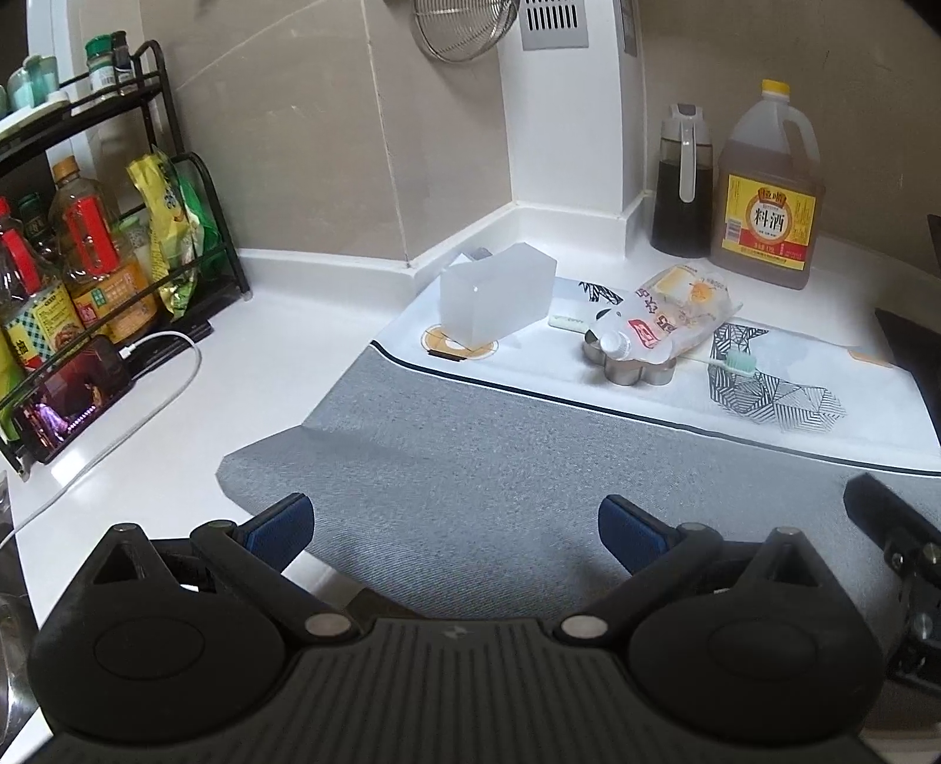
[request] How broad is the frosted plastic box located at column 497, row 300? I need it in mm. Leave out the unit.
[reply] 71
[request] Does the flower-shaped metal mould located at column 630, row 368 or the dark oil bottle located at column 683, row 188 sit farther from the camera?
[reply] dark oil bottle
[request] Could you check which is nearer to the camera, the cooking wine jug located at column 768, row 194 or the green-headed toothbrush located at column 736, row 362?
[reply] green-headed toothbrush
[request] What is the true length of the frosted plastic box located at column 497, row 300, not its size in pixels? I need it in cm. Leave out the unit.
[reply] 10.9
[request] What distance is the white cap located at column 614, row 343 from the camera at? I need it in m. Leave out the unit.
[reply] 0.294
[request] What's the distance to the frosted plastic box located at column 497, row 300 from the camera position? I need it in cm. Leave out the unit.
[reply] 35.1
